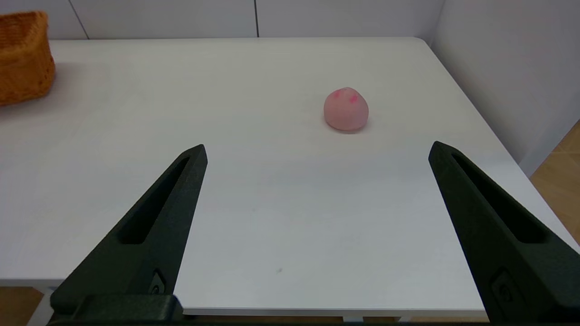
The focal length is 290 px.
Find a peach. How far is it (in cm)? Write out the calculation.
Position in the image: (345, 109)
Opposite edges: (323, 110), (368, 110)
Apparent size = 368 - 323 = 45 px
Physical size: about 6.0 cm
Distance = focal length * physical size / apparent size = 290 * 6.0 / 45 = 38.7 cm
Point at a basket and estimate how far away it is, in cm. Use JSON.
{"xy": [22, 55], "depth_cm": 41.6}
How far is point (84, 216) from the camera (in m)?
0.30
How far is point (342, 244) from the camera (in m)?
0.27
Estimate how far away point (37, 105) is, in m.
0.46
